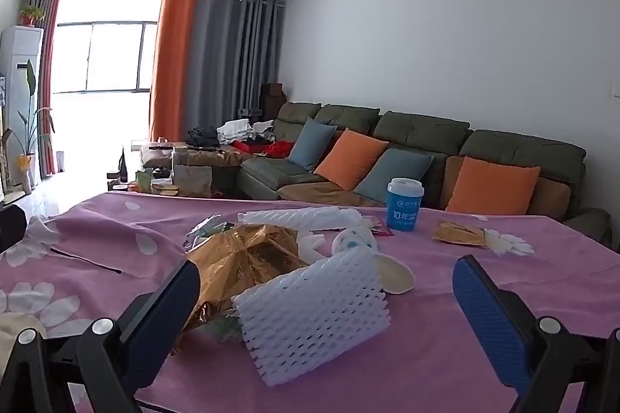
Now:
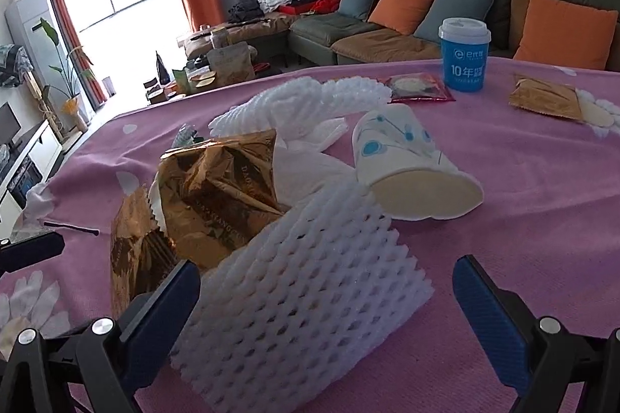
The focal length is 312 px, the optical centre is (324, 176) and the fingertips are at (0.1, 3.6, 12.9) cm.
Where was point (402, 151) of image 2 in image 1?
[372, 247]
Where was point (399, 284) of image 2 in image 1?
[375, 314]
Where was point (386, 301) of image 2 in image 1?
[366, 321]
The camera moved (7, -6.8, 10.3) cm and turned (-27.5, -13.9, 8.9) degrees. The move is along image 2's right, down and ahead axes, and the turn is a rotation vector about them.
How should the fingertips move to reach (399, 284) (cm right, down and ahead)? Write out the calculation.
Same point in image 1: (375, 314)
Lens distortion: small
With the camera's turn undone = (375, 314) rotated by (27.5, 13.9, -8.9) degrees = (460, 145)
Disparity in y = 145 - 284 = -139 px
Pixels from centre = 145 - 176 = -31 px
Depth = (focal length * move down - pixels from centre * move ahead) / disparity = (312 * (-6.8) - (-31) * 10.3) / (-139) = (-2121.6 - (-319.3)) / (-139) = -1802.3 / (-139) = 13.0 cm
Right of the camera ≈ 3.3 cm
Down from the camera ≈ 4.8 cm
From the fingertips = (right, down, depth) - fingertips = (3.3, 4.8, 13.0) - (0.1, 3.6, 12.9) = (3.2, 1.2, 0.1) cm
If I closed now, would that point be between the fingertips? maybe
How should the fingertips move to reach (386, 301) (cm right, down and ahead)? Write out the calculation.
Same point in image 1: (366, 321)
Lens distortion: significant, but it mostly cancels in the depth
With the camera's turn undone = (366, 321) rotated by (27.5, 13.9, -8.9) degrees = (451, 152)
Disparity in y = 152 - 301 = -149 px
Pixels from centre = 152 - 176 = -24 px
Depth = (focal length * move down - pixels from centre * move ahead) / disparity = (312 * (-6.8) - (-24) * 10.3) / (-149) = (-2121.6 - (-247.2)) / (-149) = -1874.4 / (-149) = 12.6 cm
Right of the camera ≈ 2.7 cm
Down from the camera ≈ 5.4 cm
From the fingertips = (right, down, depth) - fingertips = (2.7, 5.4, 12.6) - (0.1, 3.6, 12.9) = (2.6, 1.8, -0.3) cm
If I closed now, would that point be between the fingertips? maybe
